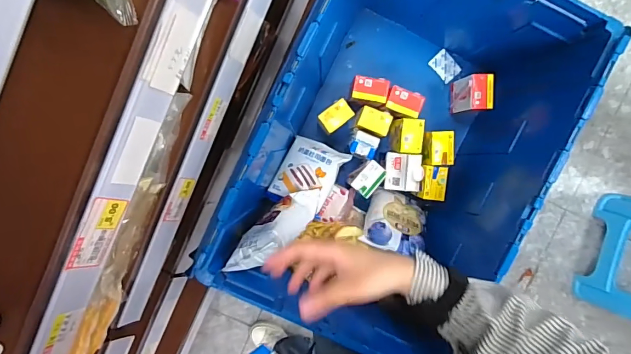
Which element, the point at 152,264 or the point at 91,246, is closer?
the point at 91,246

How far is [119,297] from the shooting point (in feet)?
1.834

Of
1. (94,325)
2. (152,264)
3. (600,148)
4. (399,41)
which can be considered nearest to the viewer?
(94,325)

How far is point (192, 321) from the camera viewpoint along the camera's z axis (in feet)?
3.720

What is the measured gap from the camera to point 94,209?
0.352 m

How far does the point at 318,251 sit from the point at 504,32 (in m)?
0.565

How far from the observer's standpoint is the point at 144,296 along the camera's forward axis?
60.4 centimetres

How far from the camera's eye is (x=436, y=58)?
83.3cm

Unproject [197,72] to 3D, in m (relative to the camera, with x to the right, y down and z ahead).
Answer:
(-0.159, -0.141, 0.547)

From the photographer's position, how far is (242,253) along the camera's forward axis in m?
0.601

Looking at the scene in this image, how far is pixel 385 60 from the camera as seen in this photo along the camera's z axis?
84.3cm

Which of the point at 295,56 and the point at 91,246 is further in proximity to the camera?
the point at 295,56

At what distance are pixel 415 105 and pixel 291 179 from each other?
10.49 inches

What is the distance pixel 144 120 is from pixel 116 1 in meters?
0.097

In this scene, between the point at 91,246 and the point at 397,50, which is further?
the point at 397,50

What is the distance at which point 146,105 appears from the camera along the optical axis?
0.356 m

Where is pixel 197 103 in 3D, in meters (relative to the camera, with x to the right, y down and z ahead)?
(-0.162, -0.100, 0.555)

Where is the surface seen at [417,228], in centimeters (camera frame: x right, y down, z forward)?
(19.3, 9.9, 76.0)

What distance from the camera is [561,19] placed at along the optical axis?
61.5cm

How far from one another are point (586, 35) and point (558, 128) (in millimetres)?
151

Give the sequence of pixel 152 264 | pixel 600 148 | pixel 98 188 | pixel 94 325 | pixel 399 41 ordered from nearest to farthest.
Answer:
pixel 98 188 → pixel 94 325 → pixel 152 264 → pixel 399 41 → pixel 600 148

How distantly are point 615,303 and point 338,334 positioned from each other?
1.080 m

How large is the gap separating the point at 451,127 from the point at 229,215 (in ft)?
1.701
